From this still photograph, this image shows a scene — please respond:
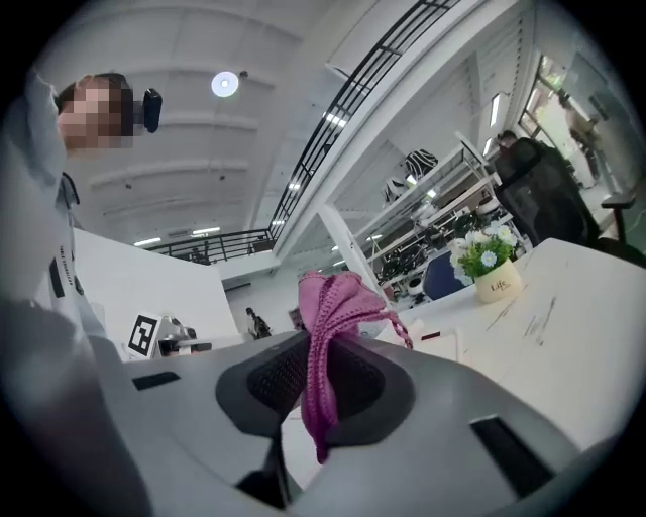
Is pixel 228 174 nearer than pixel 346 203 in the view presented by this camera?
No

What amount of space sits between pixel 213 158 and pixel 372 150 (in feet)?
13.951

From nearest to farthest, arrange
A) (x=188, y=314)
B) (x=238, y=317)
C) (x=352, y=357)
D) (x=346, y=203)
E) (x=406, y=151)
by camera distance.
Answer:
(x=352, y=357) → (x=188, y=314) → (x=406, y=151) → (x=346, y=203) → (x=238, y=317)

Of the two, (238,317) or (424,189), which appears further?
(238,317)

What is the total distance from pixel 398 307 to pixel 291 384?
2.523 meters

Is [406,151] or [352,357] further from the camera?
[406,151]

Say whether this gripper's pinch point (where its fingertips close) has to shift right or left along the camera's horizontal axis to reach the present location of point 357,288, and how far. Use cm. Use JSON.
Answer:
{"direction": "right", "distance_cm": 3.4}

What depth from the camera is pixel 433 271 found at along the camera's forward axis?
1.014 meters

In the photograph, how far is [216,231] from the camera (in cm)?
514.3

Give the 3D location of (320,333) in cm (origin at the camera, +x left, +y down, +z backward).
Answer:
(0.0, 5.1, -9.3)

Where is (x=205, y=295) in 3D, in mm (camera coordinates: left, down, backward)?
(1649, 569, -1858)

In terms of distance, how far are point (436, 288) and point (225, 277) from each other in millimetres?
4023

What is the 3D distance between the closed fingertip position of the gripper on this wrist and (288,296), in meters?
5.023

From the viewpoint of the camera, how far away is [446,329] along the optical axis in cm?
31.1

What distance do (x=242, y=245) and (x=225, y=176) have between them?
232.0cm

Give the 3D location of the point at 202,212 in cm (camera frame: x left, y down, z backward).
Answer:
(429.7, -158.0, -465.7)

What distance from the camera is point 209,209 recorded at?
15.542 feet

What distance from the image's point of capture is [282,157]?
386.5 centimetres

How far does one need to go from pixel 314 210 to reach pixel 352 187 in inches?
36.53

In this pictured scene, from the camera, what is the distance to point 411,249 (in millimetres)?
1855

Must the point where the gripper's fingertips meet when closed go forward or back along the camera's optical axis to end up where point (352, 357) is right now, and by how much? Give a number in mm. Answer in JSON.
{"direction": "back", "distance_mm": 32}

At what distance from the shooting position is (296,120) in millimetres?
3011

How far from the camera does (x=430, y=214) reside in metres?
1.491

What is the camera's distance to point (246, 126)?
310.6 centimetres

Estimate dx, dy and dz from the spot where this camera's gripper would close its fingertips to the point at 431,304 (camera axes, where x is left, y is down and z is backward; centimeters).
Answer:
(-46.0, 14.5, -41.9)

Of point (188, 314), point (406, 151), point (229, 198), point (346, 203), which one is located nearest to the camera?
point (188, 314)

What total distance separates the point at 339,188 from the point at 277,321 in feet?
13.105
